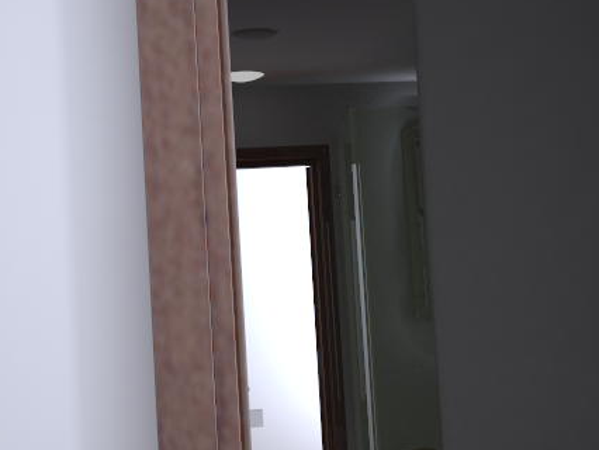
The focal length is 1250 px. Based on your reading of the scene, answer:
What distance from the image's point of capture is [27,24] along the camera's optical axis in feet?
4.27

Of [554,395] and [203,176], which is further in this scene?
[554,395]

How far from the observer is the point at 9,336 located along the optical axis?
1.28 m

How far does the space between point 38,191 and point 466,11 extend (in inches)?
118

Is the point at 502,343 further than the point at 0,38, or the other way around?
the point at 502,343

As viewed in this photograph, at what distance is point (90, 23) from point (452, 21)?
2.90m

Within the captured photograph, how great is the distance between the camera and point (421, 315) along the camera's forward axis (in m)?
3.98

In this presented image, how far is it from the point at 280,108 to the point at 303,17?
0.31 metres

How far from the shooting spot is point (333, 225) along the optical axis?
13.0 feet

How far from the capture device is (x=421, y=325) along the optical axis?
13.0 ft

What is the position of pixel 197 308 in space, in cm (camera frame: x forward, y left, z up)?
(125, 10, -8)

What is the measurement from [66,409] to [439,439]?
2.81m

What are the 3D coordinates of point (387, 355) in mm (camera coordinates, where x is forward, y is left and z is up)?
(3961, -280, -413)

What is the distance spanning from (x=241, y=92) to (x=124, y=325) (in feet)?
8.95

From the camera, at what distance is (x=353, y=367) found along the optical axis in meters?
3.95

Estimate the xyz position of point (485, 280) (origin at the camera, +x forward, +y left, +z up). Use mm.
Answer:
(4029, -606, -181)

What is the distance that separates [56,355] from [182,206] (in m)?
0.20

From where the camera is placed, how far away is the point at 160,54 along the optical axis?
1259mm

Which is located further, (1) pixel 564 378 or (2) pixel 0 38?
(1) pixel 564 378

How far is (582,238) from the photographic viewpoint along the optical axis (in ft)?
13.4

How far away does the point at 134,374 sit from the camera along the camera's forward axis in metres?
1.29
